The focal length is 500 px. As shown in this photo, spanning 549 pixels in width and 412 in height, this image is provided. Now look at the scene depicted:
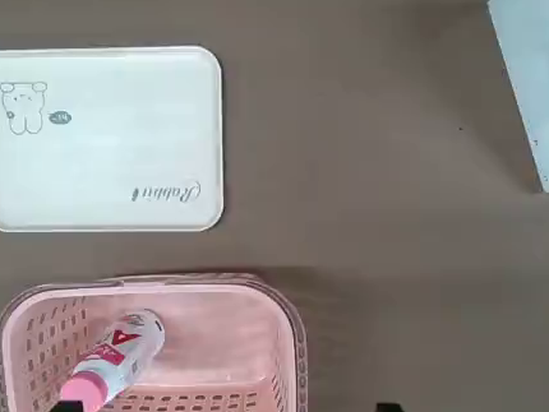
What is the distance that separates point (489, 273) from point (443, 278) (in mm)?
57

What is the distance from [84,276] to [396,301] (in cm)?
39.9

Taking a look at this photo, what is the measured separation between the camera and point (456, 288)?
62.1 cm

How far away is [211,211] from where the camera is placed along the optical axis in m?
0.618

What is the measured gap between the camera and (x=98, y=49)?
61.0 cm

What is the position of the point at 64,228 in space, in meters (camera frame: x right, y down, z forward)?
(-0.267, 0.030, 0.621)

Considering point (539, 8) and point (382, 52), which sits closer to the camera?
point (539, 8)

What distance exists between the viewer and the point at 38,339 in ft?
1.663

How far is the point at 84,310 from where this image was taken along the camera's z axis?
1.993ft

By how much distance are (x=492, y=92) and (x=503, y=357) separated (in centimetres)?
33.0

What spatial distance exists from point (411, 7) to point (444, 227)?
0.265m

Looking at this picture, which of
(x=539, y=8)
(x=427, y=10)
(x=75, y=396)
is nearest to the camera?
(x=75, y=396)

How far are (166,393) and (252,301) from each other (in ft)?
0.533

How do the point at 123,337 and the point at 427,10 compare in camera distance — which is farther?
the point at 427,10

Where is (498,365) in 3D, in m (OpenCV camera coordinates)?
(0.287, 0.205, 0.624)

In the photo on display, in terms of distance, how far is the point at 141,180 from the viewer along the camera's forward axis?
0.617 m

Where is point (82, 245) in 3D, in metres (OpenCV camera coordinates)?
(-0.245, 0.051, 0.623)

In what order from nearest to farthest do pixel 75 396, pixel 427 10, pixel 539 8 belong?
pixel 75 396 → pixel 539 8 → pixel 427 10

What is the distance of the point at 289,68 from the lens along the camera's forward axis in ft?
2.003

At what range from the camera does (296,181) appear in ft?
2.023

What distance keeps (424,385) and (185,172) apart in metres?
0.408

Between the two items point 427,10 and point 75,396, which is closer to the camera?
point 75,396

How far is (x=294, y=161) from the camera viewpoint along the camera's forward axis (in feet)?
2.019
